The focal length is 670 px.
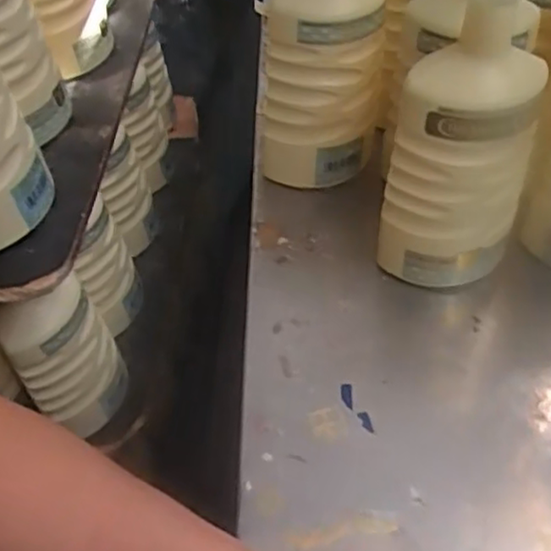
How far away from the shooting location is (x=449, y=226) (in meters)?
0.46

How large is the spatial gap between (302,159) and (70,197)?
0.20 metres

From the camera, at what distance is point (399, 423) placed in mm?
451

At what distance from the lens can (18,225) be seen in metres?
0.52

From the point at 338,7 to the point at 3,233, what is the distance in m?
0.30

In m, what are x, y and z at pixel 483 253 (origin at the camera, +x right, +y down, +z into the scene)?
(0.158, -0.017, 0.501)

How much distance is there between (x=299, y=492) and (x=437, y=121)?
244mm

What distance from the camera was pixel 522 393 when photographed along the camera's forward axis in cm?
46.2

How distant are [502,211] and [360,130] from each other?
0.15 m

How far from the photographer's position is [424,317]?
50.9 cm

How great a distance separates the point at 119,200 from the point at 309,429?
41.7 centimetres

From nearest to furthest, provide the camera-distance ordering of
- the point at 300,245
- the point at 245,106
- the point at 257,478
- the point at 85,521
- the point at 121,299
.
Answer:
1. the point at 85,521
2. the point at 257,478
3. the point at 300,245
4. the point at 121,299
5. the point at 245,106

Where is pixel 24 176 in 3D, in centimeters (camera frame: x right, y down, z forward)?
(-19.1, -7.6, 51.8)

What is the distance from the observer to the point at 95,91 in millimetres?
650

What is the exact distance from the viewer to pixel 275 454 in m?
0.44

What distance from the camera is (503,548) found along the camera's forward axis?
1.312ft

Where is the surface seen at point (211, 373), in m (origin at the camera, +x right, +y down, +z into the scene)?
(-0.109, 0.166, 1.196)

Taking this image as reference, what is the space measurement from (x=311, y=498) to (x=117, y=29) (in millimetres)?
526

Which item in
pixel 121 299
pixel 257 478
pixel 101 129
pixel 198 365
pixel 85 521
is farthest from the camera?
pixel 198 365

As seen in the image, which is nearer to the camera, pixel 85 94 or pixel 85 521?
pixel 85 521

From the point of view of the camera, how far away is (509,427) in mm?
448

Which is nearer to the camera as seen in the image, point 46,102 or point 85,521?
point 85,521

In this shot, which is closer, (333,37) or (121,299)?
(333,37)
